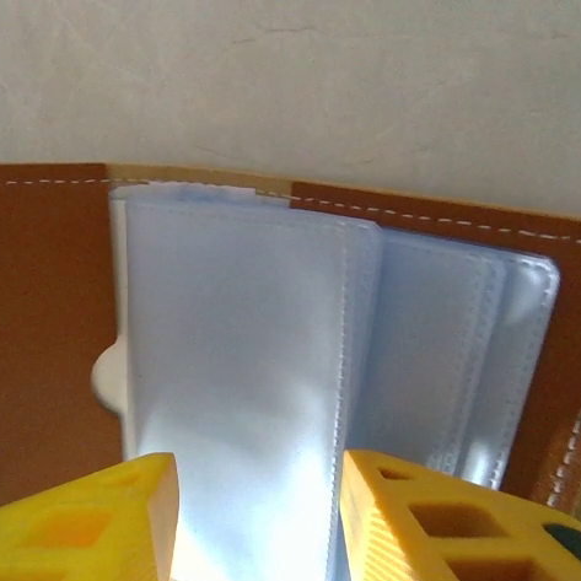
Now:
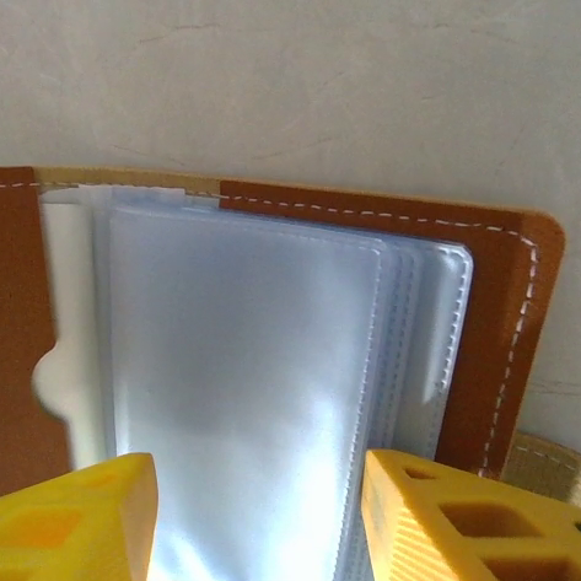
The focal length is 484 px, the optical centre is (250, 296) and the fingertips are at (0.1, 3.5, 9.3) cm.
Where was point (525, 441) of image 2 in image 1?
out of view
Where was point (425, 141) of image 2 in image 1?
[530, 154]
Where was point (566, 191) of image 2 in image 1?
out of view
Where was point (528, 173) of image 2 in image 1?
out of view
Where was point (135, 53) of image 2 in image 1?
[225, 54]
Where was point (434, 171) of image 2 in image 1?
[536, 184]
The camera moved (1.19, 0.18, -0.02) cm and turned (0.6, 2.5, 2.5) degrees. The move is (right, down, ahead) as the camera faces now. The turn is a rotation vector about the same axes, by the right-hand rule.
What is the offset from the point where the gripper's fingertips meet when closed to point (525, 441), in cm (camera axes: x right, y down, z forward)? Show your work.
Same point in image 1: out of view, so can't triangulate
Depth by eye ≈ 8.9 cm
Right of the camera = (x - centre x) * depth / focal length = (525 - 250) * 8.9 / 484 = 5.1 cm
Down from the camera = (y - centre y) * depth / focal length = (441 - 296) * 8.9 / 484 = 2.7 cm
Offset = (right, down, depth) - fingertips = (5.1, 2.7, 8.9) - (0.1, 3.5, 9.3) = (5.0, -0.8, -0.4) cm
Between the fingers? maybe
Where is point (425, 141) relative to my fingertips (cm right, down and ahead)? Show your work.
Same point in image 1: (530, 154)
Lens distortion: small
With the camera's turn undone = (530, 154) rotated by (-0.6, -2.5, -2.5) degrees = (496, 151)
Parallax in x = 496 - 425 = 71 px
Pixels from centre = 496 - 250 = 246 px
Depth = (focal length * move right - pixels from centre * move ahead) / parallax = (484 * 1.19 - 246 * (-0.02)) / 71 = (575.96 - (-4.92)) / 71 = 580.88 / 71 = 8.2 cm
Right of the camera = (x - centre x) * depth / focal length = (425 - 250) * 8.2 / 484 = 3.0 cm
Down from the camera = (y - centre y) * depth / focal length = (141 - 296) * 8.2 / 484 = -2.6 cm
Offset = (right, down, depth) - fingertips = (3.0, -2.6, 8.2) - (0.1, 3.5, 9.3) = (2.9, -6.1, -1.1) cm
Between the fingers? no
